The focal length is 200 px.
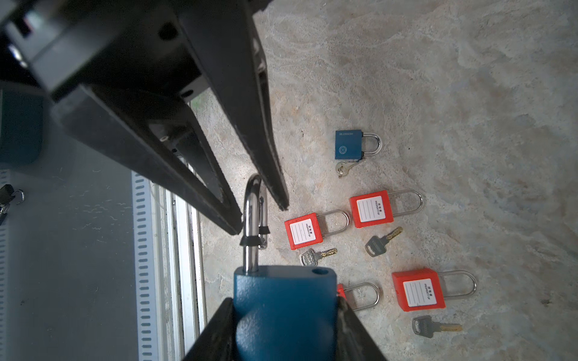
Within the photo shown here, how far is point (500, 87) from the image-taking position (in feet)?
0.835

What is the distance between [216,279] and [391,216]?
0.270 m

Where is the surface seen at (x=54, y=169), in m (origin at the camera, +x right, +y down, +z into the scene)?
(-0.469, -0.052, 0.424)

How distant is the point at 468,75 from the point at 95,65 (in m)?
0.378

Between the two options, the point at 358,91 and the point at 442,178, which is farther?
the point at 358,91

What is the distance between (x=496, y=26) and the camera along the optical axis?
0.854 feet

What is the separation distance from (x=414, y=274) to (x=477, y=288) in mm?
77

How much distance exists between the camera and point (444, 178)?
0.857ft

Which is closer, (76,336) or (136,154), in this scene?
(136,154)

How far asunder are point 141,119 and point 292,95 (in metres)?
0.278

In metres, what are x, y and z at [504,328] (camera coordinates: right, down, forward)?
(0.264, 0.145, 0.236)

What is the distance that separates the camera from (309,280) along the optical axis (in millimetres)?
82

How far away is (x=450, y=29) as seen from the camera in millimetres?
272

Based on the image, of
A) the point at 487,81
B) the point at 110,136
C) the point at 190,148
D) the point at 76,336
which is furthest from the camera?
the point at 76,336

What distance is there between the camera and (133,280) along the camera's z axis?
14.09 inches

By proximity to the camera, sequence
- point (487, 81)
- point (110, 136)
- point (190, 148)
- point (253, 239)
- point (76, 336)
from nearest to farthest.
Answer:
point (110, 136)
point (253, 239)
point (190, 148)
point (487, 81)
point (76, 336)

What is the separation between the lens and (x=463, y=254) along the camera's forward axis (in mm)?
250

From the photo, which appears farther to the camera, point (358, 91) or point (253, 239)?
point (358, 91)

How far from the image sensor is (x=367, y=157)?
28.5 cm

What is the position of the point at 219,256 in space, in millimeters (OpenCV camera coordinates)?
(-95, 93, 328)

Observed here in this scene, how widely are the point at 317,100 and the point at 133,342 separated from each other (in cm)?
48.4

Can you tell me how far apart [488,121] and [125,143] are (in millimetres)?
372

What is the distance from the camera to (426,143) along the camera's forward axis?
26.9cm
